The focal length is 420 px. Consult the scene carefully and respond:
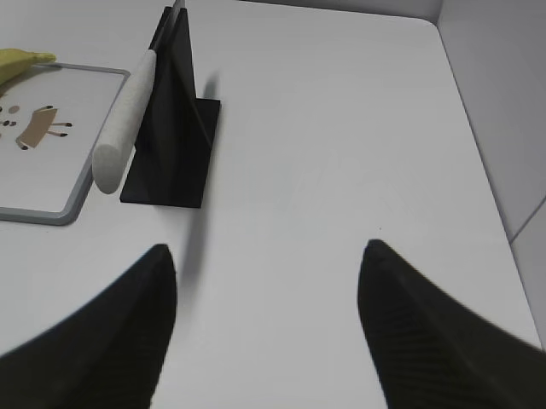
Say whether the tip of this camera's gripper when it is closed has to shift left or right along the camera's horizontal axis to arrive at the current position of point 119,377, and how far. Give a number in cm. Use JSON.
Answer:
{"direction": "left", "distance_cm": 2.7}

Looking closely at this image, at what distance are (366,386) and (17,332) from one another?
271 mm

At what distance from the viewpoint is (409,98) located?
524mm

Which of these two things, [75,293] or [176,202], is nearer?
[75,293]

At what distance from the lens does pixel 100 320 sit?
0.080 metres

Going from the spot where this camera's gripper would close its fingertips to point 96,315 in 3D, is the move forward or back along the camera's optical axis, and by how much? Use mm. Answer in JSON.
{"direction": "back", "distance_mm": 40}

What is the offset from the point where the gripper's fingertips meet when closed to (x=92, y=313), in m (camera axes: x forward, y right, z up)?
(-0.039, -0.034, 0.001)

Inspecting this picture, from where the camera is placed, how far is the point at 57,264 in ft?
1.184

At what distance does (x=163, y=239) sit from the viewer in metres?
0.382

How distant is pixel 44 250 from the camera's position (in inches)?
14.48

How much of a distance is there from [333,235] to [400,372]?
0.307 meters

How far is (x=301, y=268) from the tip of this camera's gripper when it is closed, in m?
0.259

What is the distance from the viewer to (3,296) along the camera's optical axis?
34.1 cm

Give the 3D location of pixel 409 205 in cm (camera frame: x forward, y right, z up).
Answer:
(42.5, 13.7, -1.7)

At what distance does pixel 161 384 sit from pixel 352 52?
46.6 centimetres

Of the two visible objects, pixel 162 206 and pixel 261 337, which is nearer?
pixel 261 337

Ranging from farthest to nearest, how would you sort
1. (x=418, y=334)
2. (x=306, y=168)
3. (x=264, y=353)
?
(x=306, y=168) → (x=264, y=353) → (x=418, y=334)

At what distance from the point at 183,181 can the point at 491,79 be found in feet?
1.161

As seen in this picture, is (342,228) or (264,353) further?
(342,228)

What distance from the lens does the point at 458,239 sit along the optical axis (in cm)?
40.4

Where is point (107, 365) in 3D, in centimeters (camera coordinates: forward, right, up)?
(7.2, -2.8, -3.0)

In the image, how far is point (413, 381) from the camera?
0.084 metres

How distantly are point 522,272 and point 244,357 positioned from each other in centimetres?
26.3

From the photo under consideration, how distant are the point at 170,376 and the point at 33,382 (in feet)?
0.921

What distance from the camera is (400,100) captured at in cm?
52.2

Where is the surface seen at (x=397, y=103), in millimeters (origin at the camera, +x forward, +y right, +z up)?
(518, 151, 105)

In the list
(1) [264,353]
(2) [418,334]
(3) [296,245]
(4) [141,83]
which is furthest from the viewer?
(3) [296,245]
